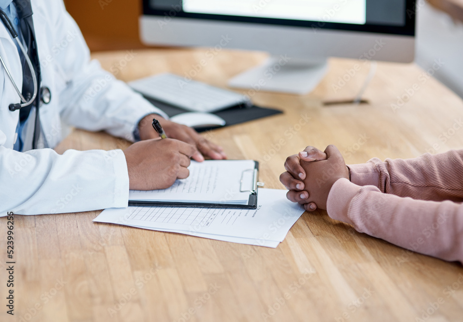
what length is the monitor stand 8.6 inches
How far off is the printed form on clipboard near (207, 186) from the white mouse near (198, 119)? 10.3 inches
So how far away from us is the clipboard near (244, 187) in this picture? 41.2 inches
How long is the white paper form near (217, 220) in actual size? 11.1 inches
